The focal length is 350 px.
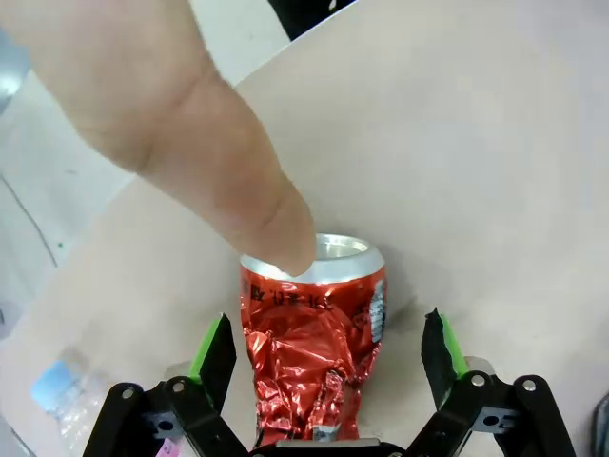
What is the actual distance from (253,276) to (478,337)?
116 millimetres

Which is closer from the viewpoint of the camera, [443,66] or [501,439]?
[501,439]

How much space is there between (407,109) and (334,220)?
58 mm

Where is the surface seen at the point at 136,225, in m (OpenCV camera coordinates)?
(-0.084, -0.005, 0.155)

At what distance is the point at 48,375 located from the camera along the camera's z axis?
14.3 cm

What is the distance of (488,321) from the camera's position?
0.15 metres

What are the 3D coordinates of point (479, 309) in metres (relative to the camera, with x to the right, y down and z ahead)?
(0.083, 0.036, 0.149)

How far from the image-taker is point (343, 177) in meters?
0.14

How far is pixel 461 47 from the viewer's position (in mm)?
130

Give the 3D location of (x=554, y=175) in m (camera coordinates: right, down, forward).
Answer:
(0.120, -0.029, 0.135)

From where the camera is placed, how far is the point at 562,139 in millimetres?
132

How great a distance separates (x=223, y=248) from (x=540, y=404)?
13.8cm

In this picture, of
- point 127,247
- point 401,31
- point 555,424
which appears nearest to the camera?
point 555,424

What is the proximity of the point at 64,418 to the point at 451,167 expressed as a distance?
237mm

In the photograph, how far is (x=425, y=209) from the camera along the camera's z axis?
0.472 ft

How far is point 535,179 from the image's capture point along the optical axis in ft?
0.45

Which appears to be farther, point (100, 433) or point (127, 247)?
point (127, 247)

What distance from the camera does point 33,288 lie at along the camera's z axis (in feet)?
3.74

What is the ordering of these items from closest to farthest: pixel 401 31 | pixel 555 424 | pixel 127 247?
pixel 555 424, pixel 401 31, pixel 127 247

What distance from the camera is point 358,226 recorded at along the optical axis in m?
0.15

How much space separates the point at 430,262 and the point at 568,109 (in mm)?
108

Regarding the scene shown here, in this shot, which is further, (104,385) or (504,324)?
(104,385)

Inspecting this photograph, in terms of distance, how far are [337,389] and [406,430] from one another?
0.08 metres
